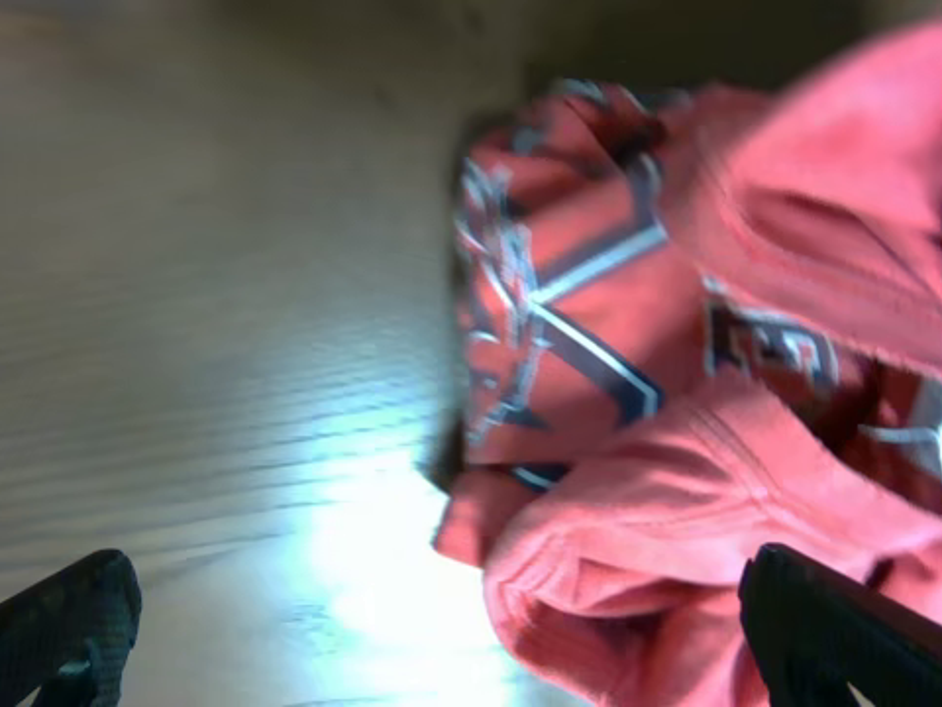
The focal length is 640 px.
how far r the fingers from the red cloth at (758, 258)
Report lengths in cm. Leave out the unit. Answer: 12.1
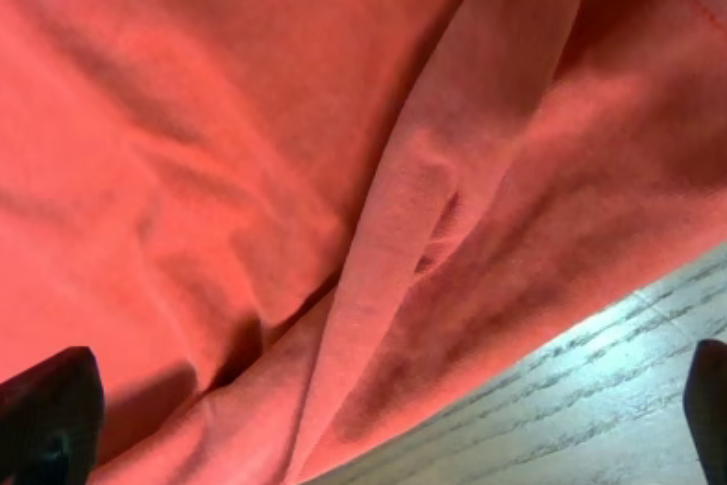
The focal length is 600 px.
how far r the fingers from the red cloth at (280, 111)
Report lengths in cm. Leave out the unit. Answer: 8.7
